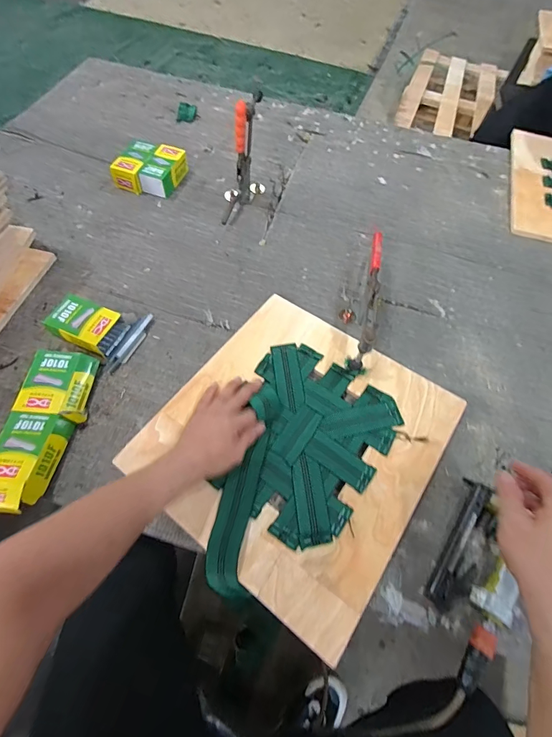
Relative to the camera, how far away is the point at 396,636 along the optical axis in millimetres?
895

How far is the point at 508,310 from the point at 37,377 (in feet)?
2.92

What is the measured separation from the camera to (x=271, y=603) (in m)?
0.47

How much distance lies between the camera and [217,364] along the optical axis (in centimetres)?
63.6

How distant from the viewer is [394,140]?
1.02m

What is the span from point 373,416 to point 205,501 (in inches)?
11.74

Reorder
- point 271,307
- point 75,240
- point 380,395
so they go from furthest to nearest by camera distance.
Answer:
point 75,240, point 271,307, point 380,395

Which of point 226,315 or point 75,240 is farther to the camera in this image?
point 75,240

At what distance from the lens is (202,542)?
19.79 inches

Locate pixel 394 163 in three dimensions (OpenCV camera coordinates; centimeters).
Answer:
(31.7, -55.2, 97.5)

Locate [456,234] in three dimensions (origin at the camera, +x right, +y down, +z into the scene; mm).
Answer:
(425, -313, 851)

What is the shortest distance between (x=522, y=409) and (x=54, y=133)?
4.074 ft

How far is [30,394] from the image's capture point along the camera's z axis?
1.874ft

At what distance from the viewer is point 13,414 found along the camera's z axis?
55.5cm

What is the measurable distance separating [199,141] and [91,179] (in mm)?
300

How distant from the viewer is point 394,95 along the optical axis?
2.11m

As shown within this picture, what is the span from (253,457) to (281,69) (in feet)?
8.46

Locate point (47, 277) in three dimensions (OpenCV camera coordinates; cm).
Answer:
(-44.7, -17.8, 71.1)

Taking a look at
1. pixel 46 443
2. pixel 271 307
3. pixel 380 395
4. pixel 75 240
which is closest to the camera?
pixel 46 443

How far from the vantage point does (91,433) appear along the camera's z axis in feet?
1.90

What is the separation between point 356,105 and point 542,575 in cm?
242.8

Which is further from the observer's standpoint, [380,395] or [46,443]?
[380,395]

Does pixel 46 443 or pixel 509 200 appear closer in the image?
pixel 46 443
